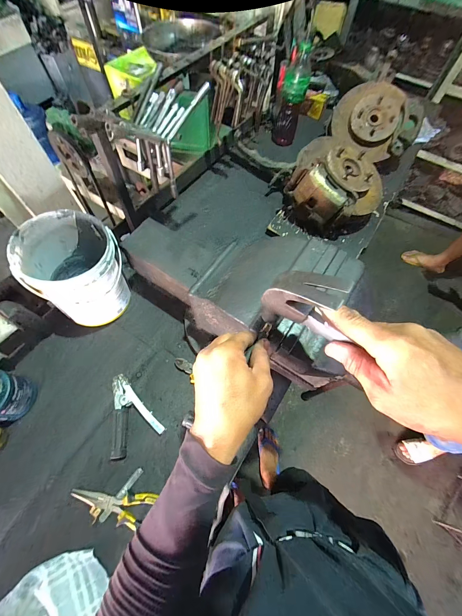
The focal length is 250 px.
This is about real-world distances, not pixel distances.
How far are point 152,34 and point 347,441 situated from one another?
186.2cm

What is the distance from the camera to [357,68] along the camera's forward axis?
1037 millimetres

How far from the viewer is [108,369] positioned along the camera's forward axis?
1.861ft

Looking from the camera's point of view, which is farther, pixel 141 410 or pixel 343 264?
pixel 141 410

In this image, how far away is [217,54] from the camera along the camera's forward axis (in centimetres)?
64.0

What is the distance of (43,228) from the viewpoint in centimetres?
50.7

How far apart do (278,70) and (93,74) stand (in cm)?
124.5

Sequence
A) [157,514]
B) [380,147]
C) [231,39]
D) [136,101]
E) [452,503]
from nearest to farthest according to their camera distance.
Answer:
[157,514] → [136,101] → [231,39] → [380,147] → [452,503]

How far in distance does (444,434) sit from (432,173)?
2.411 meters

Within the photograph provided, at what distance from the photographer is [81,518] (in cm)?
45.7

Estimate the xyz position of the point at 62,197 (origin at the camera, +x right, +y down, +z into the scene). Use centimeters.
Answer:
(-42.3, -27.8, 63.0)

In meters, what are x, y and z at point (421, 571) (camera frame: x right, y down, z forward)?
(0.830, 1.145, 1.091)

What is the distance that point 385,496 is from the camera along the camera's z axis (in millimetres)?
1214

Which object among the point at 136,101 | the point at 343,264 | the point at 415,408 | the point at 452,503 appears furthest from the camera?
the point at 452,503

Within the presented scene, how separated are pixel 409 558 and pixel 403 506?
18.5cm

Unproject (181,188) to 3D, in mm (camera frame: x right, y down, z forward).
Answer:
(-165, -400, 837)

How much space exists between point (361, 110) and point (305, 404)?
1284mm

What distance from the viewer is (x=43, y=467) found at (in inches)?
19.18

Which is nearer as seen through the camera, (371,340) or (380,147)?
(371,340)

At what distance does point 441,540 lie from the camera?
3.750 ft

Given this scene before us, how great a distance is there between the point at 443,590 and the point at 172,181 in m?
1.879

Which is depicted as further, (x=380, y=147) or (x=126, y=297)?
(x=380, y=147)

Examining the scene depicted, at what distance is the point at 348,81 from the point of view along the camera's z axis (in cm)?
101.5
